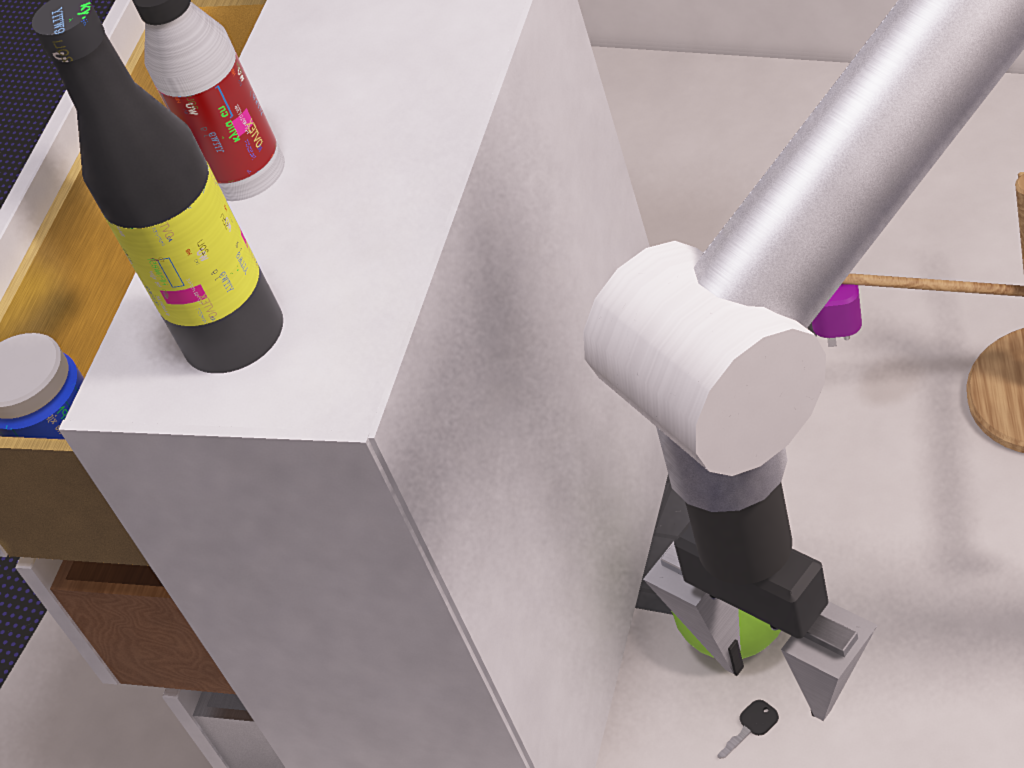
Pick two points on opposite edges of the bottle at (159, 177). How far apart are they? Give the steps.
Physical size ≈ 5.8 cm
Edges: (100, 208), (202, 155)
Size in the image = √((202 − 100)² + (208 − 155)²) = 115 px
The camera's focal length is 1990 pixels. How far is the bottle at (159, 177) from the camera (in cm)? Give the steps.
Distance = focal length × physical size / size in the image = 1990 × 5.8 / 115 = 100.4 cm
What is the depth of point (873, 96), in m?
0.77
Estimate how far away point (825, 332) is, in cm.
144.6
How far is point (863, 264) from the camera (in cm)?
165.3
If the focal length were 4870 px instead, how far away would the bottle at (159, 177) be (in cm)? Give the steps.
Distance = focal length × physical size / size in the image = 4870 × 5.8 / 115 = 245.6 cm
